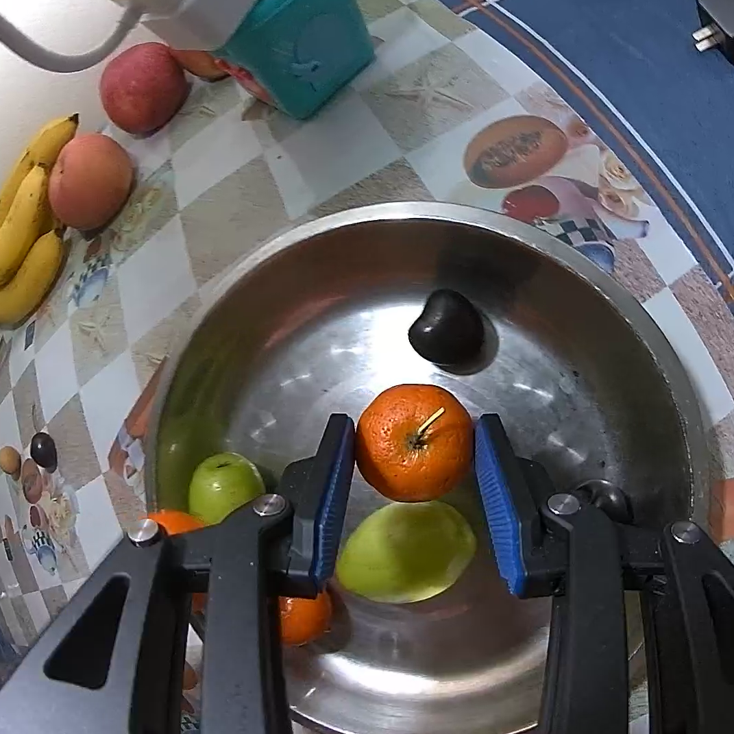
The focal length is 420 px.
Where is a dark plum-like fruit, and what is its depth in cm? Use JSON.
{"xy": [447, 327], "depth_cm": 15.6}
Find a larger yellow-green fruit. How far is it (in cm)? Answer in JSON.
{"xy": [406, 554], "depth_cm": 12.6}
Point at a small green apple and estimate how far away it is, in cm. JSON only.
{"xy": [224, 485], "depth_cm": 15.4}
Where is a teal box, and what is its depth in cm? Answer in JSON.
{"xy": [296, 46], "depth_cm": 17.8}
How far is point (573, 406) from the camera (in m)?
0.156
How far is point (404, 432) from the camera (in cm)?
11.2
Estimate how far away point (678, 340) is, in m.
0.150
